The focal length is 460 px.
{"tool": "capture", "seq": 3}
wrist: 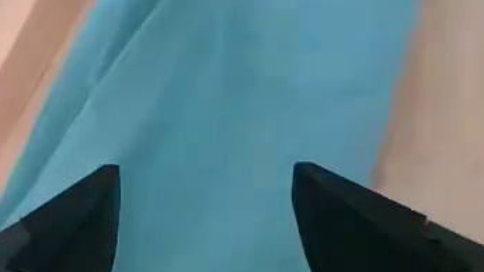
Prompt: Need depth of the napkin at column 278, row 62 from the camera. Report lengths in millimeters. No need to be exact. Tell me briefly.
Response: Approximately 193 mm.

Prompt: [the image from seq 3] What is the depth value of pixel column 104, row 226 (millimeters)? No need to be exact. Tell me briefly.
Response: Pixel column 104, row 226 sits about 85 mm away.

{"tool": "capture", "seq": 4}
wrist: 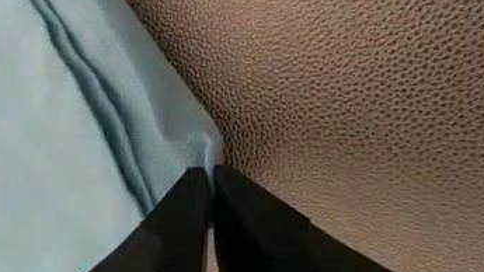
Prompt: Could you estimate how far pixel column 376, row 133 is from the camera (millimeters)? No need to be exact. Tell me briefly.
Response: Roughly 116 mm.

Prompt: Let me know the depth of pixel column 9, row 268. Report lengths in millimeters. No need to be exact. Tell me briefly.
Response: Its depth is about 175 mm.

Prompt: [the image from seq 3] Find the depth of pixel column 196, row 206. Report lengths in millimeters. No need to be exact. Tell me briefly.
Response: It's 173 mm away.

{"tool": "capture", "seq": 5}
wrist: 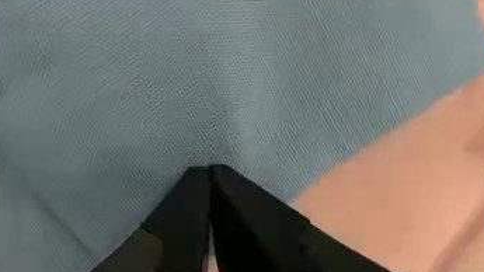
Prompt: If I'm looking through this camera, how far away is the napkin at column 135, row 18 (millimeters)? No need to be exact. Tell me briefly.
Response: Depth: 96 mm.

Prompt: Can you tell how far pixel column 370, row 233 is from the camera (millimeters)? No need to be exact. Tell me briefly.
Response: About 129 mm from the camera.

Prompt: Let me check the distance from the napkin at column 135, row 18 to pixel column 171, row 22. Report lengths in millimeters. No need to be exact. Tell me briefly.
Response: About 8 mm.

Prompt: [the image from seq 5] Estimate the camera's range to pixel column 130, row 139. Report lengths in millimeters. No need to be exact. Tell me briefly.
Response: That's 100 mm.

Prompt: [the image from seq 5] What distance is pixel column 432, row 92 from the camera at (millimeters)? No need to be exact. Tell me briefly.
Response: I'd estimate 122 mm.

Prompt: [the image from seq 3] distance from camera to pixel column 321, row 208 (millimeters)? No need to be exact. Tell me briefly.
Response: Depth: 95 mm.

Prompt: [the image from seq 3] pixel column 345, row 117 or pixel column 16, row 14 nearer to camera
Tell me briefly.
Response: It's pixel column 345, row 117.

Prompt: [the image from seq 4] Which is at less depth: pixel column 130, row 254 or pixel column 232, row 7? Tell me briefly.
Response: Pixel column 130, row 254, it seems.

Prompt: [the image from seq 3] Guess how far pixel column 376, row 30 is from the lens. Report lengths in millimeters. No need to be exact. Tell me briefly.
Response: Its depth is about 195 mm.

